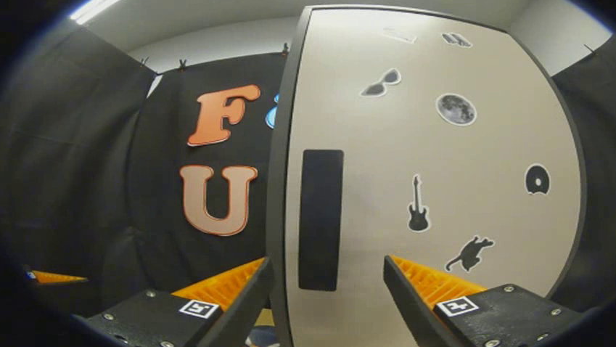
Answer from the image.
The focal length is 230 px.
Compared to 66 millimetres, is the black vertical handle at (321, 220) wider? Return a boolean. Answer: false
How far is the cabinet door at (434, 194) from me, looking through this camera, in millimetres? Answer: 202
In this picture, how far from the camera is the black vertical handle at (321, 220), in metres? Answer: 0.20
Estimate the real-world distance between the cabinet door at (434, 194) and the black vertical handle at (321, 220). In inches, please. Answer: 4
